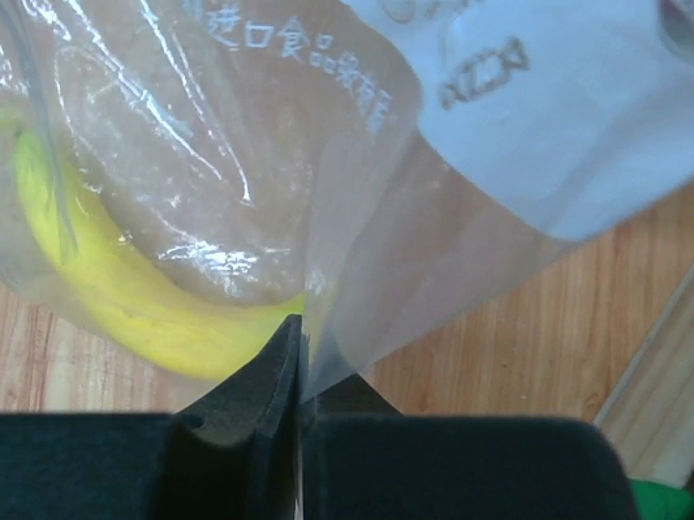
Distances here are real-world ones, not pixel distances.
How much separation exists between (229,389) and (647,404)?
25.0 centimetres

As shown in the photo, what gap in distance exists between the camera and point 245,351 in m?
0.194

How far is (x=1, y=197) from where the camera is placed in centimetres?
22.3

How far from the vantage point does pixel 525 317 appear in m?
0.282

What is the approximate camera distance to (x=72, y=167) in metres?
0.215

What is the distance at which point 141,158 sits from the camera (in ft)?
0.738

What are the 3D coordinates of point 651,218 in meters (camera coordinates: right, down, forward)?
(0.175, -0.024, 0.296)

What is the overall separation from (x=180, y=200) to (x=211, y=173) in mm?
18

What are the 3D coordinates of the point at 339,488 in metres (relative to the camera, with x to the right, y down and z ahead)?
(0.000, 0.014, 0.030)

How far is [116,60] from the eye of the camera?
224mm

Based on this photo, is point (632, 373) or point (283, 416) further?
point (632, 373)

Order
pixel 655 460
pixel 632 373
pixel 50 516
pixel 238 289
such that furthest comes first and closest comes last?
pixel 632 373
pixel 655 460
pixel 238 289
pixel 50 516

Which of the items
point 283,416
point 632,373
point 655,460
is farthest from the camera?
point 632,373

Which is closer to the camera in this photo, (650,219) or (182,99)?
(182,99)

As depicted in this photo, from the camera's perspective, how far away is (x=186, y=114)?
228 mm

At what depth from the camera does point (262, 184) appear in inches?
8.89

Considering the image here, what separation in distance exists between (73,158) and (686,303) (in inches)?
12.63

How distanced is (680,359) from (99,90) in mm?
311

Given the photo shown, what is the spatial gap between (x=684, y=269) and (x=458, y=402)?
0.506ft

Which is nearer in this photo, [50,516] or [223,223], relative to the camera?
[50,516]

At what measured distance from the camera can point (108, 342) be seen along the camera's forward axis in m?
0.247

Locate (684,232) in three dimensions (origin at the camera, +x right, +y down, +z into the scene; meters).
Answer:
(0.195, -0.016, 0.299)

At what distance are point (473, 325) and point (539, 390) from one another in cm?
5.3
